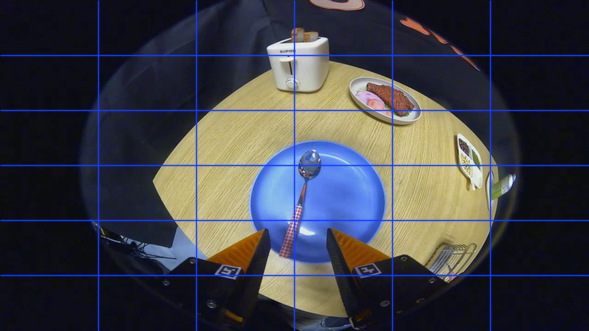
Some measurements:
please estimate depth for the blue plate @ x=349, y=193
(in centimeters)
roughly 22.6 cm
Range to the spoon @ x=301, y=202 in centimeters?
roughly 22.3 cm
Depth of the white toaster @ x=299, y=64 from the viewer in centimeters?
roughly 25.3 cm
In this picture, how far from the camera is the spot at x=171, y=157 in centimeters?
roughly 31.8 cm
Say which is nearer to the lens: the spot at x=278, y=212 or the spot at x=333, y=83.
the spot at x=278, y=212
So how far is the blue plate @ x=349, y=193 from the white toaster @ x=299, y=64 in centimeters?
roughly 32.3 cm
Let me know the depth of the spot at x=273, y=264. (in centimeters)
roughly 19.8 cm
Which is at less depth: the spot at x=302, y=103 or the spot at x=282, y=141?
the spot at x=282, y=141
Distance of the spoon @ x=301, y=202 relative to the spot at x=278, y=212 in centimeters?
roughly 4.1 cm
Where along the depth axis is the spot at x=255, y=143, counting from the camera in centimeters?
roughly 30.0 cm
